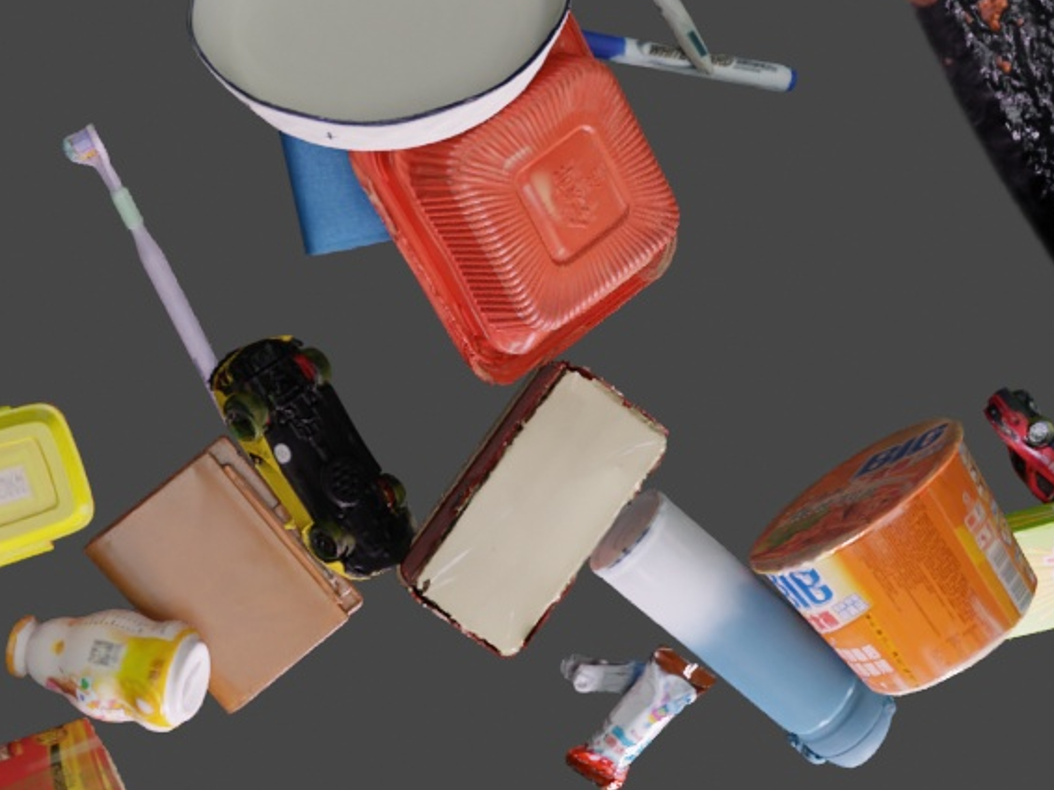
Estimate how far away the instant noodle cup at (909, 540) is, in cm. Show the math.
Edges: (750, 566), (960, 424)
Physical span parallel to the image plane ≈ 15.3 cm
Span in the image = √((960 - 750)² + (566 - 424)²) = 254 px
Focal length ≈ 1710 px
Depth = focal length · physical span / span in the image = 1710 · 15.3 / 254 = 103.0 cm
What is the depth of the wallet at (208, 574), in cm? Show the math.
Edges: (153, 491), (299, 662)
Physical span parallel to the image plane ≈ 13.1 cm
Span in the image = √((299 - 153)² + (662 - 491)²) = 225 px
Depth = focal length · physical span / span in the image = 1710 · 13.1 / 225 = 99.6 cm
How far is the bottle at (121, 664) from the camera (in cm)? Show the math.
Edges: (6, 645), (209, 684)
Physical span parallel to the image plane ≈ 11.6 cm
Span in the image = √((209 - 6)² + (684 - 645)²) = 207 px
Depth = focal length · physical span / span in the image = 1710 · 11.6 / 207 = 95.8 cm
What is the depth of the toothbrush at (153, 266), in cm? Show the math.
Edges: (74, 132), (212, 373)
Physical span parallel to the image plane ≈ 15.8 cm
Span in the image = √((212 - 74)² + (373 - 132)²) = 278 px
Depth = focal length · physical span / span in the image = 1710 · 15.8 / 278 = 97.2 cm
